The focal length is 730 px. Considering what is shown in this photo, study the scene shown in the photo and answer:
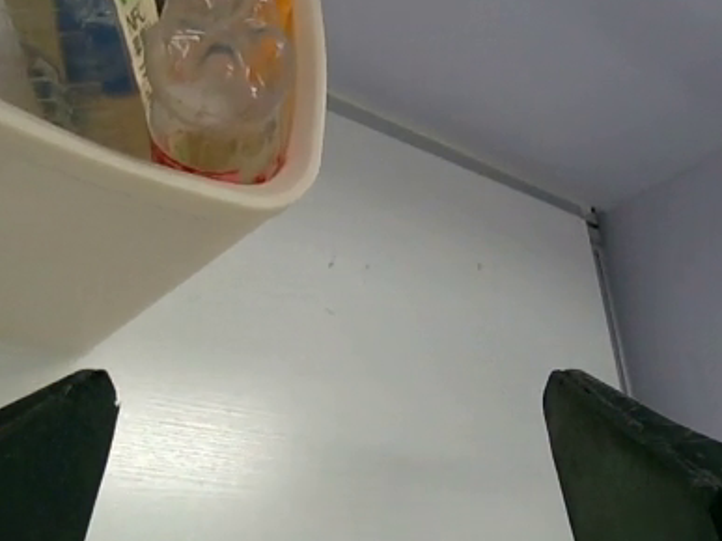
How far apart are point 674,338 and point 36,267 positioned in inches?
32.32

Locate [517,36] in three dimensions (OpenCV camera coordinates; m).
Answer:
(0.164, -0.245, 0.777)

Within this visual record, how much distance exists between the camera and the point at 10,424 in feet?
0.35

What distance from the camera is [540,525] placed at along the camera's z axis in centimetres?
75.4

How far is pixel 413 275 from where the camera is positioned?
79.4 cm

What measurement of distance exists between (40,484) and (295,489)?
0.50 meters

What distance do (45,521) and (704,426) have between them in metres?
0.92

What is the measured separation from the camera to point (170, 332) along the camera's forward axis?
0.59 m

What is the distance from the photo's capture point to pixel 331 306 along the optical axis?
70.2cm

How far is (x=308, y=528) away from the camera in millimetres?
589

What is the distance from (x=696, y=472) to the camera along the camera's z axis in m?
0.09

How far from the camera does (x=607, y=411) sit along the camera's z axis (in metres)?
0.12

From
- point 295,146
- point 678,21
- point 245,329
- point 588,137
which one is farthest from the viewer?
point 588,137

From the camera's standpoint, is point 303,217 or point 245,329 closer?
point 245,329

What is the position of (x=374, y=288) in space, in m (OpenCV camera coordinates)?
(0.013, 0.019, 0.749)

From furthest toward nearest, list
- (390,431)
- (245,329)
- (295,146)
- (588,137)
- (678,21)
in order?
(588,137) → (678,21) → (390,431) → (245,329) → (295,146)

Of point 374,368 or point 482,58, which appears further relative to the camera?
point 482,58

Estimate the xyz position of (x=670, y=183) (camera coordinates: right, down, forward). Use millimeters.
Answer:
(428, -119, 1015)

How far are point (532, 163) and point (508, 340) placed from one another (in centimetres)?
26.7

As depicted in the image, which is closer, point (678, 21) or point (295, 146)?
point (295, 146)

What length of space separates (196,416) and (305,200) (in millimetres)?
262

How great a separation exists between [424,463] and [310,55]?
430 millimetres

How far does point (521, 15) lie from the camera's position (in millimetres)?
751
